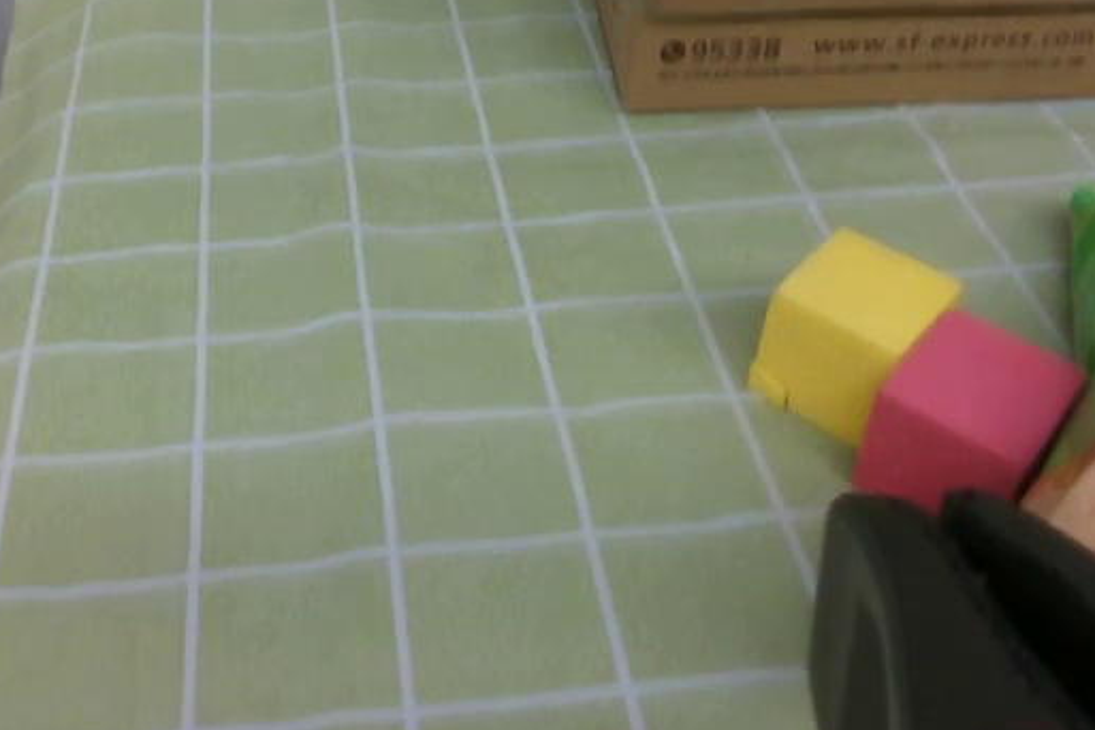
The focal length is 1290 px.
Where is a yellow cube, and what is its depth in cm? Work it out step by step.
Pixel: (848, 312)
Endpoints: (791, 409), (895, 252)
Span in pixels = √((895 - 791)² + (409 - 252)²) = 188 px
Actual span ≈ 4.9 cm
Distance = focal length × actual span / span in pixels = 1290 × 4.9 / 188 = 33.6 cm
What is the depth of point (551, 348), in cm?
36.2
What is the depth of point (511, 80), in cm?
46.8
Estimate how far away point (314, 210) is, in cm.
41.0
